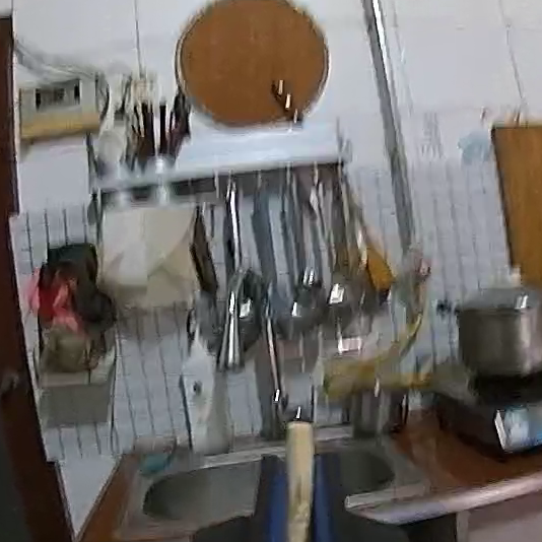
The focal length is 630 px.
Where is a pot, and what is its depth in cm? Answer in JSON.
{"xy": [510, 331], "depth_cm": 114.3}
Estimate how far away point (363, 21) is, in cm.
147.8
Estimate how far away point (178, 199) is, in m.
1.340
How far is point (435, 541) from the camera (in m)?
0.996
